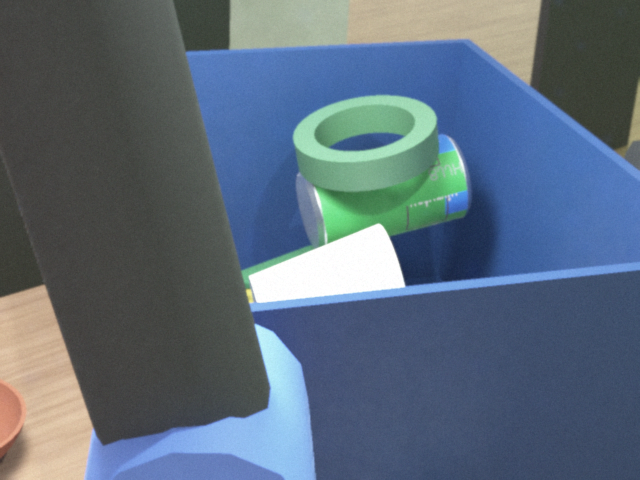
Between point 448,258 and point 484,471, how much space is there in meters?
0.406

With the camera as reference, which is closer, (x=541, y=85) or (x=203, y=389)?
(x=203, y=389)

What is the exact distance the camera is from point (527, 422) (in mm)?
711

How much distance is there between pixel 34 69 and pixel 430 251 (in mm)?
716

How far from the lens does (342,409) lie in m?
0.668

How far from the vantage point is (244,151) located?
3.349 feet

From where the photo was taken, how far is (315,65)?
39.60 inches

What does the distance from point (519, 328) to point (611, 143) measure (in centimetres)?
323.3

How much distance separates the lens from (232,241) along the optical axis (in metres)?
0.510

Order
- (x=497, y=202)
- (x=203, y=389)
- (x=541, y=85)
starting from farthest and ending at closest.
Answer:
(x=541, y=85) > (x=497, y=202) > (x=203, y=389)

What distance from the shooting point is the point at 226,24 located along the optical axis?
1402mm

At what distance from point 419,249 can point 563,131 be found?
257 mm

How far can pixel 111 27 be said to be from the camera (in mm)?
432

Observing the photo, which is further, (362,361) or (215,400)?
(362,361)

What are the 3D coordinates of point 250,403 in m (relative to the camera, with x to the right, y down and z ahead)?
(-0.028, 0.067, 0.518)

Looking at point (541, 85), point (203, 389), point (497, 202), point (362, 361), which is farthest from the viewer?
point (541, 85)

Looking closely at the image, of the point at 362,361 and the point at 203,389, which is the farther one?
the point at 362,361

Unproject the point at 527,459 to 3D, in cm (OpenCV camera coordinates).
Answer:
(11.9, 12.5, 72.3)

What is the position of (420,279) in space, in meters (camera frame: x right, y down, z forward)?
(0.089, 0.035, 1.125)

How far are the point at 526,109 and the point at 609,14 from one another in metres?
2.751

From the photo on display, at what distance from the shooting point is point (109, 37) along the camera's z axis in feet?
1.420

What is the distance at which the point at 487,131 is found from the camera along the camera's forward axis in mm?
1006

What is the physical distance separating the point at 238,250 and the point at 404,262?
0.153 m
